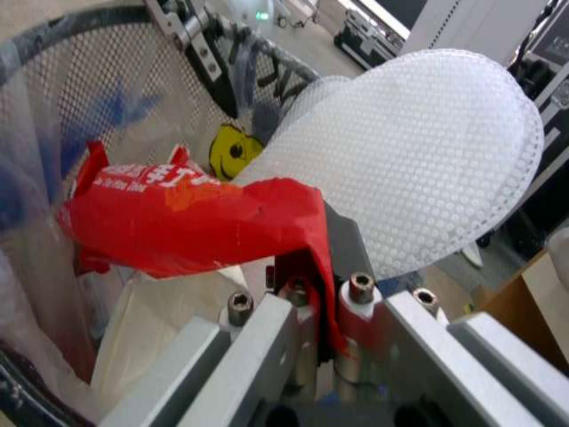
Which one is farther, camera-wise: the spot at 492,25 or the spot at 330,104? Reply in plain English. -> Probably the spot at 492,25.
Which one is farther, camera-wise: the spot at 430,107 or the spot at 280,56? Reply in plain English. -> Probably the spot at 280,56.
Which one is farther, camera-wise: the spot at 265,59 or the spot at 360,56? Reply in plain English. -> Probably the spot at 360,56.
